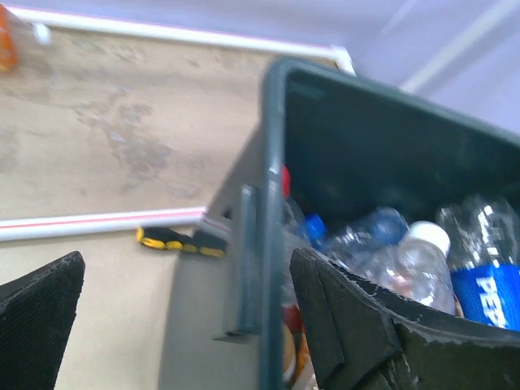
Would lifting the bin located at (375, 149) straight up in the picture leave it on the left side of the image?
no
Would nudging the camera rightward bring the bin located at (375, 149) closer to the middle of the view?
yes
